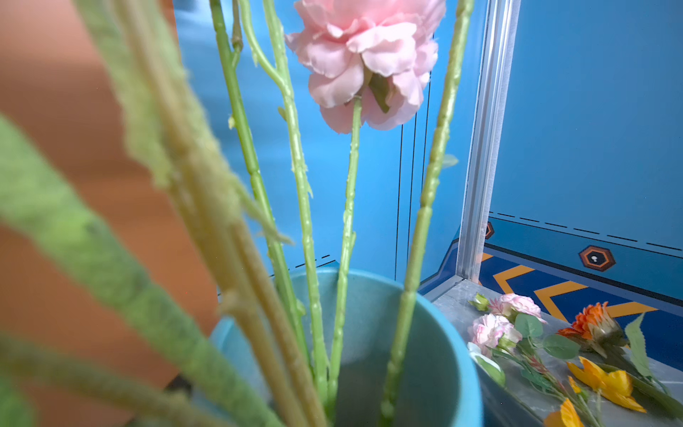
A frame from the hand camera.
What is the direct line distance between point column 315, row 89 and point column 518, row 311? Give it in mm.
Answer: The segment joining point column 315, row 89 and point column 518, row 311 has a length of 487 mm.
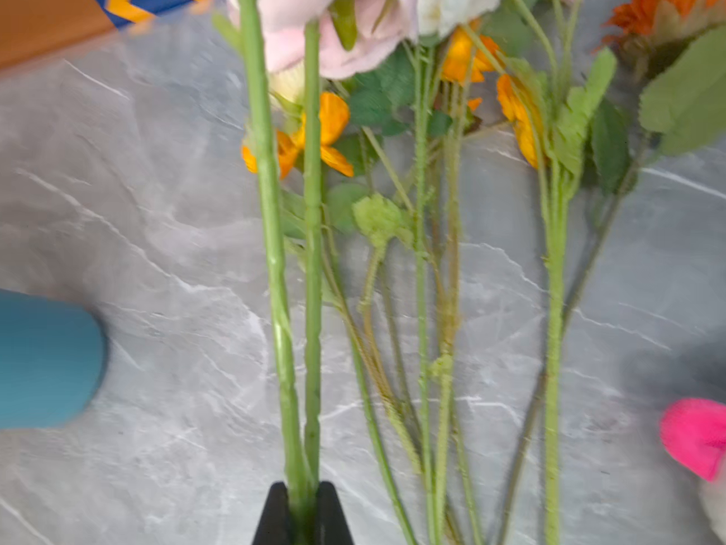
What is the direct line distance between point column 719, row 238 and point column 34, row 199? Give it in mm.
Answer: The segment joining point column 719, row 238 and point column 34, row 199 has a length of 587 mm.
